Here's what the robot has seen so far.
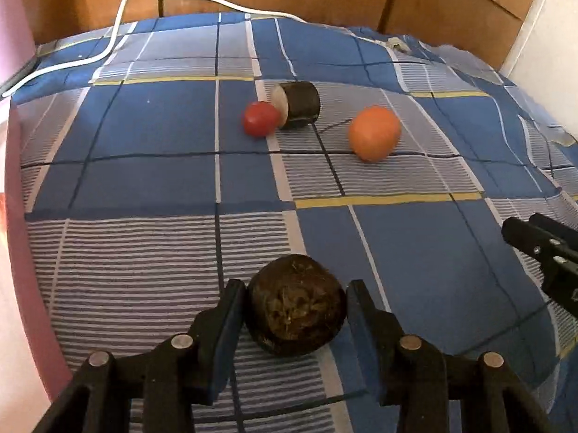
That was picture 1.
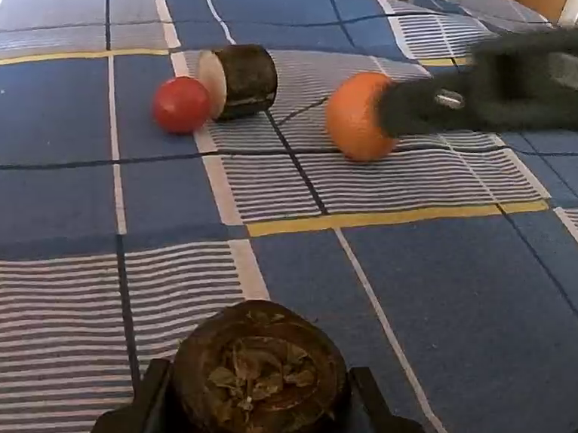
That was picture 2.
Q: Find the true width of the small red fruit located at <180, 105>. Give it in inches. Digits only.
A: 1.0
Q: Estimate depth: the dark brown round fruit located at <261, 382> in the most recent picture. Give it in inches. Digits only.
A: 3.9
